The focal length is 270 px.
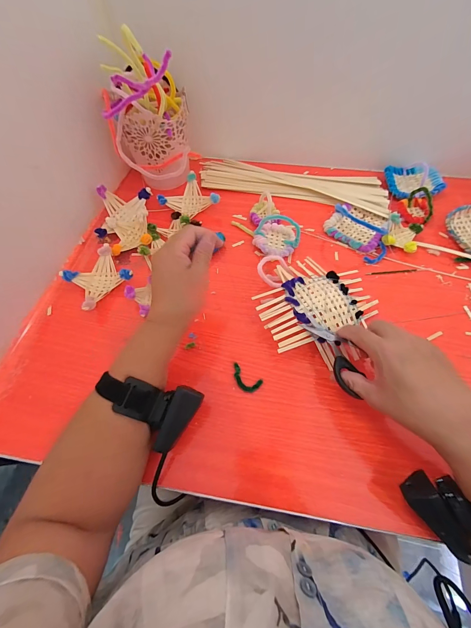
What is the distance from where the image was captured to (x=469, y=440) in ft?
0.71

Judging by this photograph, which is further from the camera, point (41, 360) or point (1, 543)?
point (41, 360)

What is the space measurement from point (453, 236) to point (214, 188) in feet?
1.41

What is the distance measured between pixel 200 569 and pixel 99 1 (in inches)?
29.45

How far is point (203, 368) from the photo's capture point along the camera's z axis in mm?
366

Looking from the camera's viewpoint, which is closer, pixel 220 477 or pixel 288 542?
pixel 288 542

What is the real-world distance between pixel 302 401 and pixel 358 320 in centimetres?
13.2

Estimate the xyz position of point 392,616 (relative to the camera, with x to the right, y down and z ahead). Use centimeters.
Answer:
(10.2, 19.8, 17.8)

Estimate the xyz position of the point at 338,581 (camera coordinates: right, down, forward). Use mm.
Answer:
(76, 199, 203)

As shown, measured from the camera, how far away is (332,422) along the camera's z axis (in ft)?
1.08

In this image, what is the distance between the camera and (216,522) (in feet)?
0.98

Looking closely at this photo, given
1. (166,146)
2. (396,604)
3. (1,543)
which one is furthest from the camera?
(166,146)

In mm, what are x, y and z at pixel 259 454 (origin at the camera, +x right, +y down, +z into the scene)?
(28, 163, 317)

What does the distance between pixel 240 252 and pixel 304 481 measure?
0.34m

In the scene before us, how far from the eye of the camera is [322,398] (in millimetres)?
343

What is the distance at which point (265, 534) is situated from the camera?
0.730 ft

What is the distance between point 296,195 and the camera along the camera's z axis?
512 millimetres

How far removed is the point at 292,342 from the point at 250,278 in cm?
13.8

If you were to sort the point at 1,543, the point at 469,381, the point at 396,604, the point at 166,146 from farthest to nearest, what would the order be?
the point at 166,146
the point at 469,381
the point at 1,543
the point at 396,604

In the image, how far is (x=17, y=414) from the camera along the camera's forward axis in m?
0.35

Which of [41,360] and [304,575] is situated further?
[41,360]

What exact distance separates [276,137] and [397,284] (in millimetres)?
402

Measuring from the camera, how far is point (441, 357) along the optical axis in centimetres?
25.4
